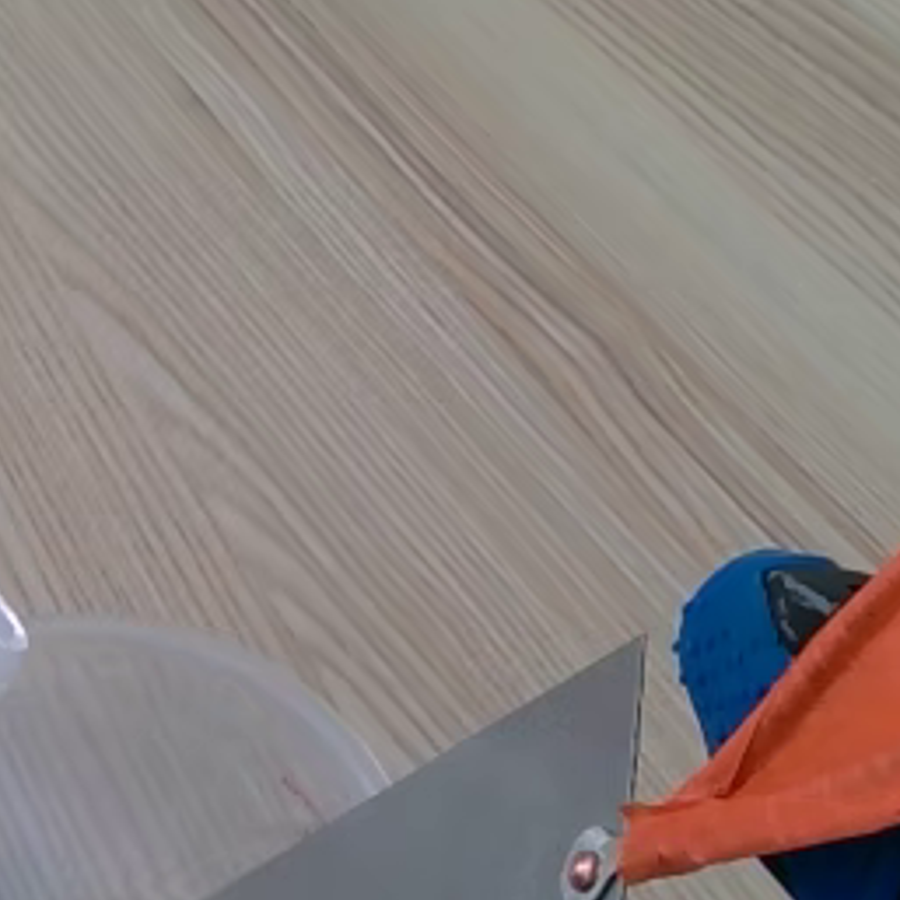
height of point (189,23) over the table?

Roughly 0.0 cm.

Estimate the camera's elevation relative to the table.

Roughly 24.7 cm.

